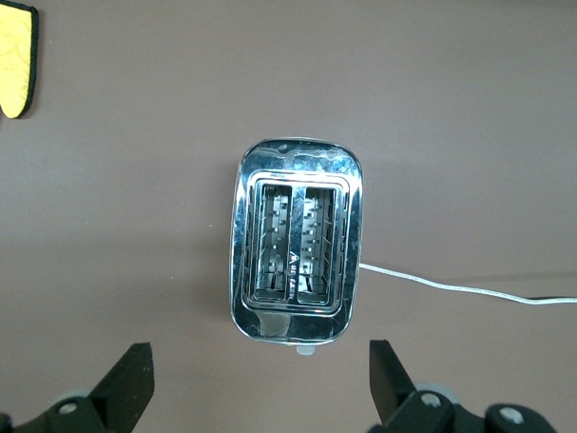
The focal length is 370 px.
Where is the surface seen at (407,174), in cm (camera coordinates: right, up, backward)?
(19.7, 7.0, -61.1)

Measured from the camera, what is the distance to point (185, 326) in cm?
62.6

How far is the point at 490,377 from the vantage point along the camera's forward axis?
24.78 inches

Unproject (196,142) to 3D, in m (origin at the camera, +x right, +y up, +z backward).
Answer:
(-0.153, 0.123, -0.609)

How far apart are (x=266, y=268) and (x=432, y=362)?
36.5 cm

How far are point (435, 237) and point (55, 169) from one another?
2.128 feet

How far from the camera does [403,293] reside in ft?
2.04

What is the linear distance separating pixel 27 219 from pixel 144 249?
207mm

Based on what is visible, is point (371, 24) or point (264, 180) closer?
point (264, 180)

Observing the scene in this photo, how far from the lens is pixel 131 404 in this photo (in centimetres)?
13.0

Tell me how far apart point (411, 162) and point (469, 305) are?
0.861 ft

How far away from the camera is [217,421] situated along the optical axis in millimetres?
635

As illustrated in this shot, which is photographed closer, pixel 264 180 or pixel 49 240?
pixel 264 180

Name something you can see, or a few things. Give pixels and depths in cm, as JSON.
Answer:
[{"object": "toaster", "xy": [295, 240], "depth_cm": 44.2}]

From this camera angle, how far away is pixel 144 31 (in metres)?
0.60

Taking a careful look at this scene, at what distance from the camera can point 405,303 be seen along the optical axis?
62.2 cm

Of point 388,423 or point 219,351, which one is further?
point 219,351

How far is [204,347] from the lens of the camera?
0.63 m
